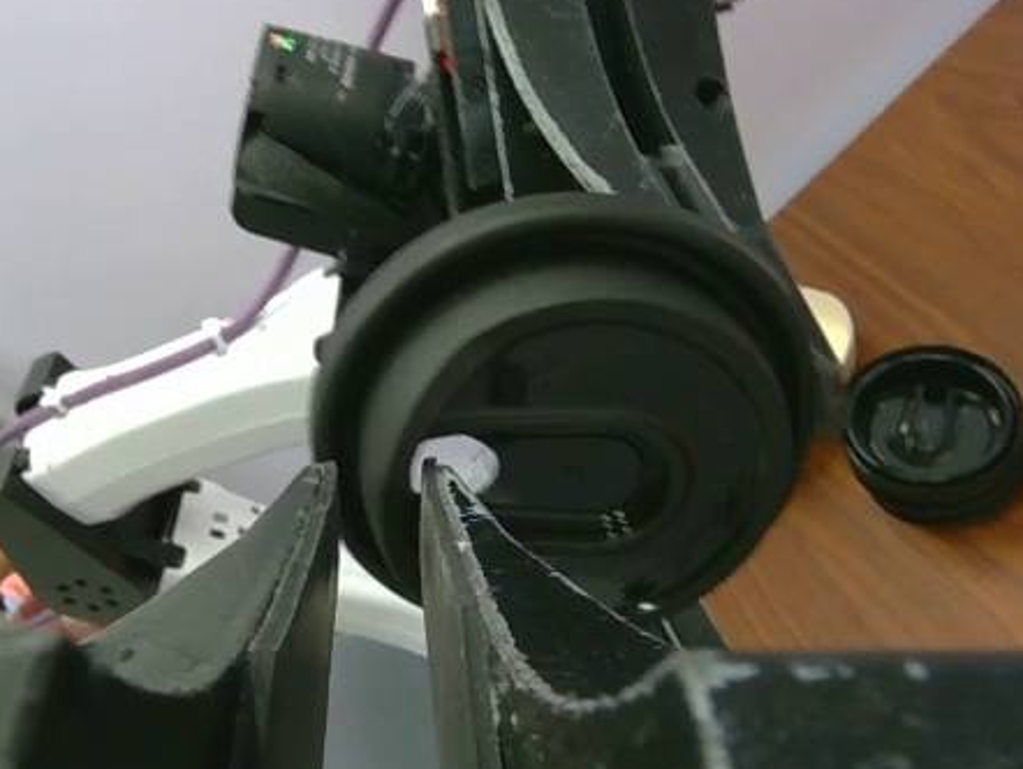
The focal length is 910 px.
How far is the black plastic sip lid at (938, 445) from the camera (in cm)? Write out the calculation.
True size ~ 9.8 cm
Edge pixels: (930, 345), (945, 521)
Apparent size = sqrt((945 - 930)**2 + (521 - 345)**2) = 177 px
Depth = focal length * true size / apparent size = 910 * 9.8 / 177 = 50.4 cm
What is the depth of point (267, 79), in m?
0.283
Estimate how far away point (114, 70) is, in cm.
62.2
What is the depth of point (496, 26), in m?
0.208
